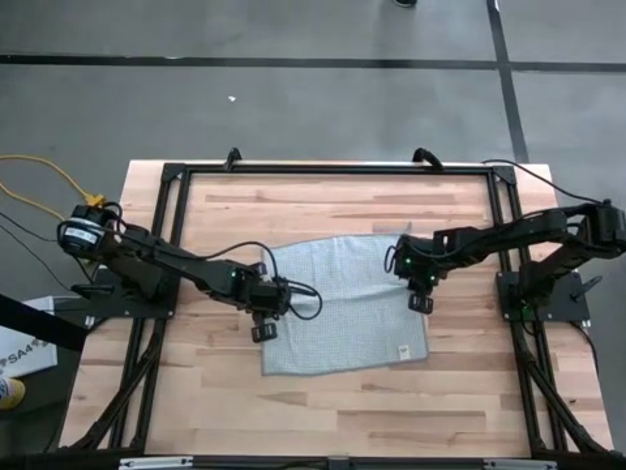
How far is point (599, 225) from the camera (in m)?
0.680
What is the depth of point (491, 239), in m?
0.776
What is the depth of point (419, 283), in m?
0.976
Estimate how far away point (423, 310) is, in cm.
93.8
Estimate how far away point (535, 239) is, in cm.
72.3
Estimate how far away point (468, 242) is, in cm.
80.8
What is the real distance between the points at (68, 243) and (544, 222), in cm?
78.7
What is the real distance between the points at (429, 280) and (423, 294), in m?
0.036
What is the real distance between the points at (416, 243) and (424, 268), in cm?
9.3
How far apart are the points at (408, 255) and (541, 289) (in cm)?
29.9
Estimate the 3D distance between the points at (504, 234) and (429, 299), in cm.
25.8
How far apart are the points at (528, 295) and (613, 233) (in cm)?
28.5
